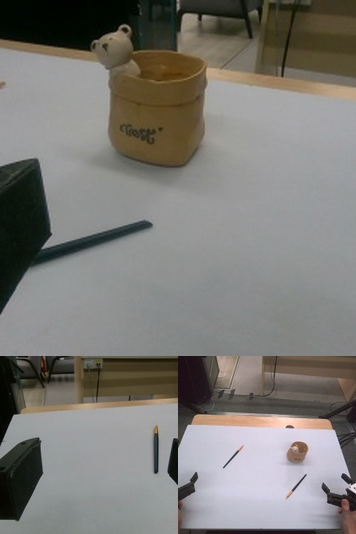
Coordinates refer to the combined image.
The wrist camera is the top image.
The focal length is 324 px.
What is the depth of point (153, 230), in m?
0.218
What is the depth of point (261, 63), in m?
1.555
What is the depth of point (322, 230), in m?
0.214
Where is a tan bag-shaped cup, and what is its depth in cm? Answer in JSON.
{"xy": [158, 109], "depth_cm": 24.3}
